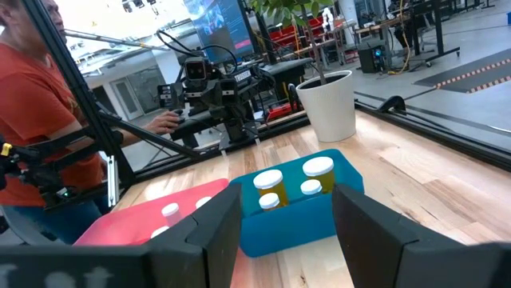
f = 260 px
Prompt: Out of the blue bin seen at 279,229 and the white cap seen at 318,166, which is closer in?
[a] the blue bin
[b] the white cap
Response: [a]

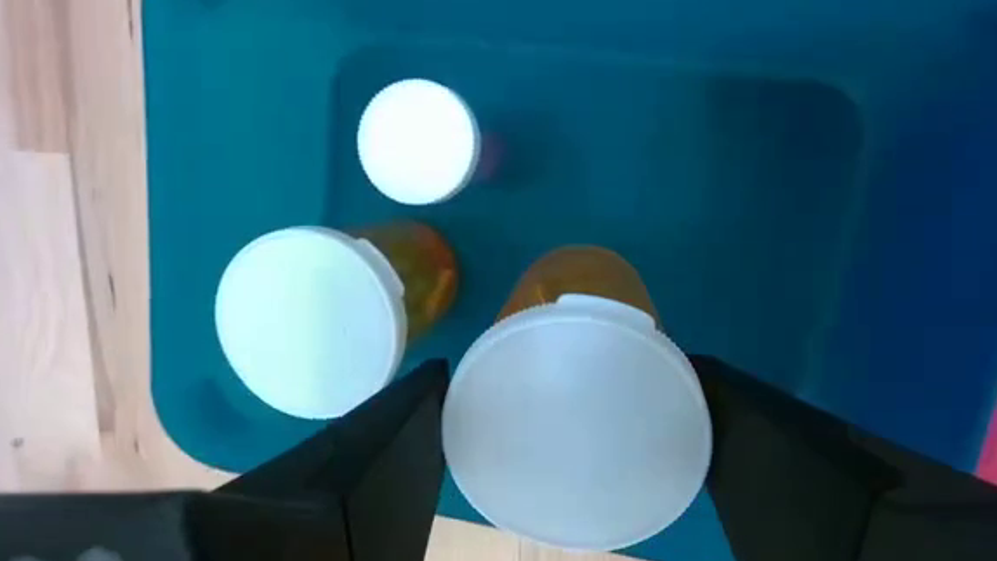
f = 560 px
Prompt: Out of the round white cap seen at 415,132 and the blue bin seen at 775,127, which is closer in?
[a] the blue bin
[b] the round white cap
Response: [b]

